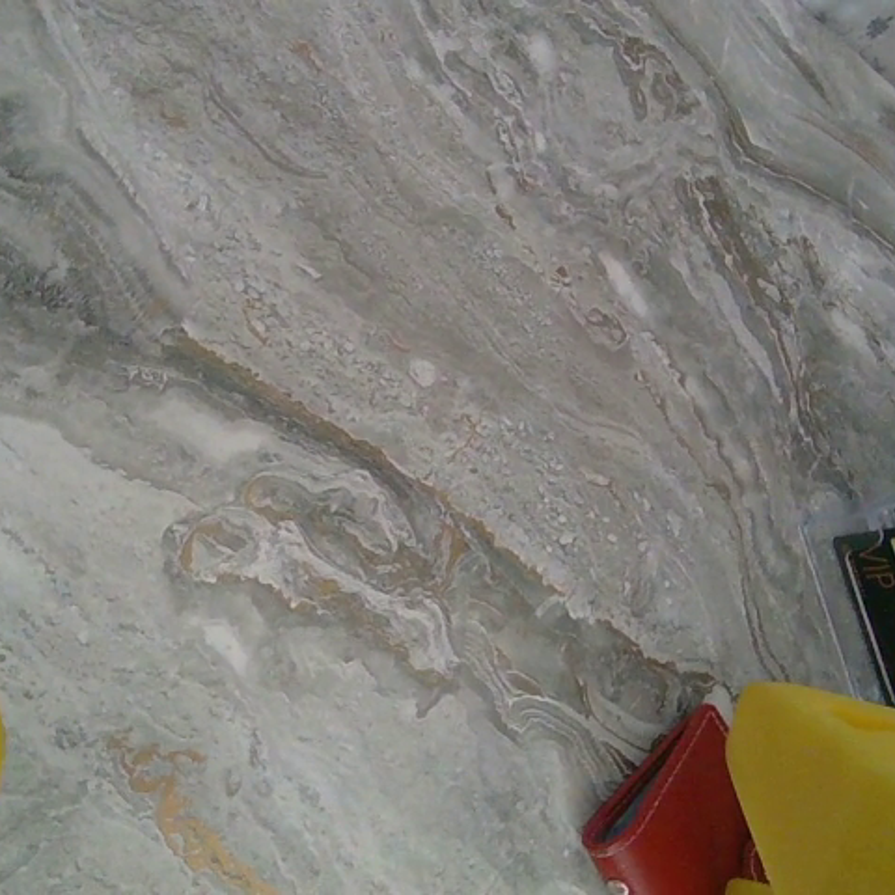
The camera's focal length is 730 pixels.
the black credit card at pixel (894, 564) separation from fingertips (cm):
32.5
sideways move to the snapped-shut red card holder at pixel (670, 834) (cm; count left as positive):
-10.4
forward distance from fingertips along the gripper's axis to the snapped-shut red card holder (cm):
9.6
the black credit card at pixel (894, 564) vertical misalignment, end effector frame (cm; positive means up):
-11.0
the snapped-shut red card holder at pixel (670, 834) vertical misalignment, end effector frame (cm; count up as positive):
-15.1
